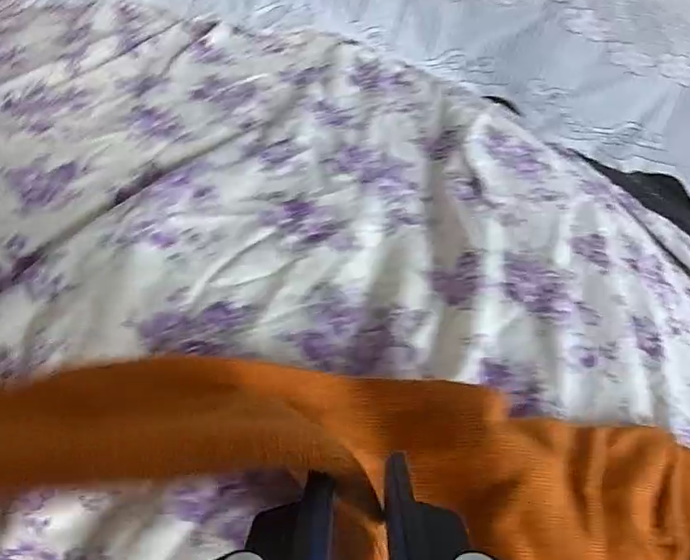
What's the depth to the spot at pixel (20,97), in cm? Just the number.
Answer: 31.8
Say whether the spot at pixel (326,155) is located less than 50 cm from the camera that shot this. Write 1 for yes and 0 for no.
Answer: 1
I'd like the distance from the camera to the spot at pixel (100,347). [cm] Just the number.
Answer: 19.5
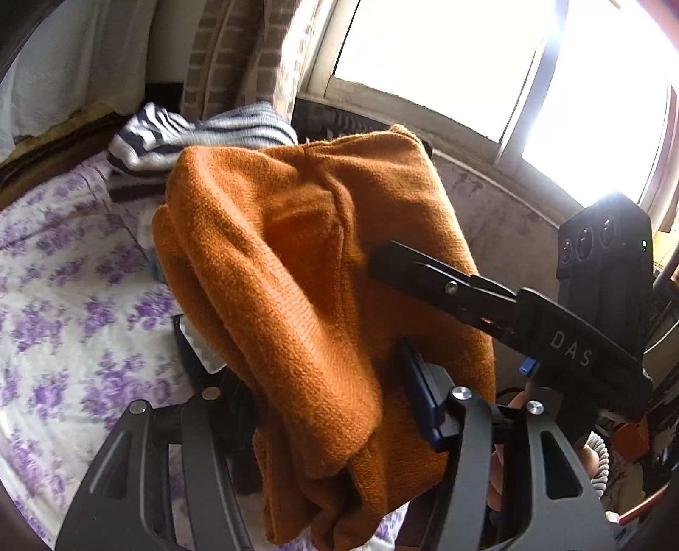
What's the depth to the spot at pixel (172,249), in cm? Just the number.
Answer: 9.7
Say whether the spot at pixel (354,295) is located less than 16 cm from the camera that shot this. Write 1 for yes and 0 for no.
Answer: 1
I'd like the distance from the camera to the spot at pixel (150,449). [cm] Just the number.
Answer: 4.9
